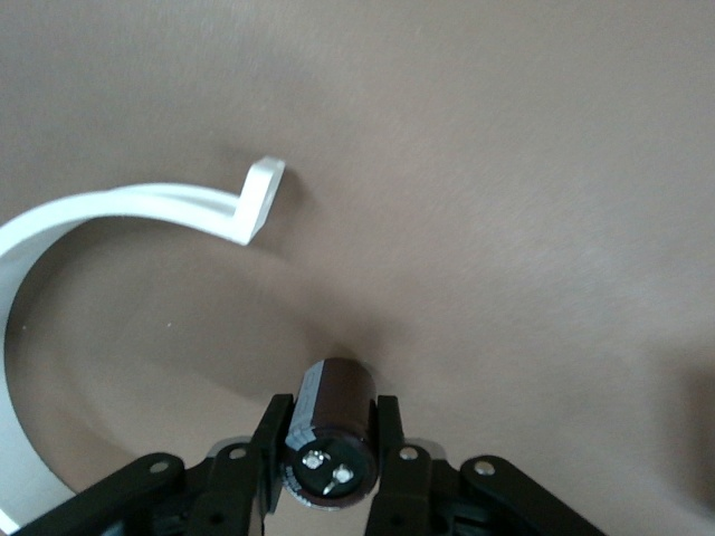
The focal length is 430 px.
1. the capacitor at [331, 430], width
Around 2.6 centimeters across.
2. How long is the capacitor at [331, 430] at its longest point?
5.1 centimeters.
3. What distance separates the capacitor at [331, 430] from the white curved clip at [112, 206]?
9.6 centimeters
